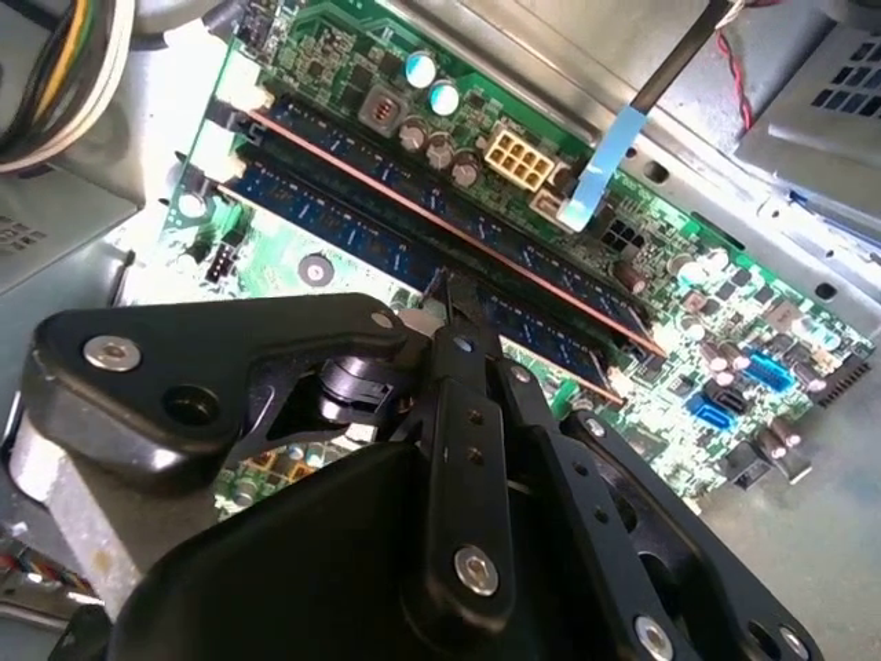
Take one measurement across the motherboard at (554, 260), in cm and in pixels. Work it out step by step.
True size ≈ 24.4 cm
Opposite edges: (200, 130), (862, 373)
Size in pixels = √((862 - 200)² + (373 - 130)²) = 705 px
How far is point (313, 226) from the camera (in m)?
0.148
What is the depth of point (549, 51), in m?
0.167
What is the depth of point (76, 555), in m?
0.064
